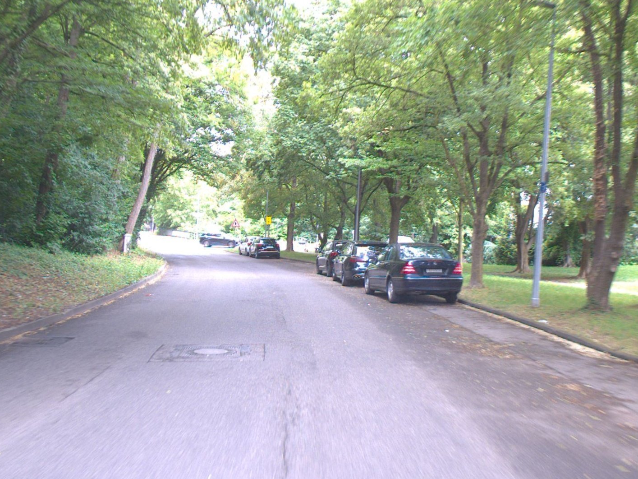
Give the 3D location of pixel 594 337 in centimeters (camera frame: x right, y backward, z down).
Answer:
(422, -1097, 143)

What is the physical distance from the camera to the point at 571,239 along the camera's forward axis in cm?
4509

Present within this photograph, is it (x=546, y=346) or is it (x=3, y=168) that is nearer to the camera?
(x=546, y=346)

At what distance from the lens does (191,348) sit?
1009cm

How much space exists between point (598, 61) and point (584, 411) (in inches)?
285

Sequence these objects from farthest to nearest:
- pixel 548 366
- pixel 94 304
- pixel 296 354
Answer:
pixel 94 304 > pixel 296 354 > pixel 548 366

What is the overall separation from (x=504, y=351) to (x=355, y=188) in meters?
40.2

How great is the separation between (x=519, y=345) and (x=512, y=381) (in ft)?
10.3

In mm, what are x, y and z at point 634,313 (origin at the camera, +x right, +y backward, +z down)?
(5826, -13200, 1310)

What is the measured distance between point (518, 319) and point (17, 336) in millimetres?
8725

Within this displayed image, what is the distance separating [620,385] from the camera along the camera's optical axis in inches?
300

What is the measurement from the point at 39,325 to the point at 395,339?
5769mm

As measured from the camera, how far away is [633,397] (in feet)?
23.2

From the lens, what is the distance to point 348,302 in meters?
17.9

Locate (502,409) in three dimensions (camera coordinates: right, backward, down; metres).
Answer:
(1.67, -6.56, 1.47)

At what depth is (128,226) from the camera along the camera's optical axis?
36.6m

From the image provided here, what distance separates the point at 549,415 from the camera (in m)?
6.35

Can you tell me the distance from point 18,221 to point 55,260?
7278mm

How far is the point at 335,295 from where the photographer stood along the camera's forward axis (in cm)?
2004

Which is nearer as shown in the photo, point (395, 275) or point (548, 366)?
point (548, 366)

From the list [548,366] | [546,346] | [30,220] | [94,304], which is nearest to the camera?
[548,366]

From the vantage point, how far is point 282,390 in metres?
7.43

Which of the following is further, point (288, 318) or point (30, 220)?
point (30, 220)
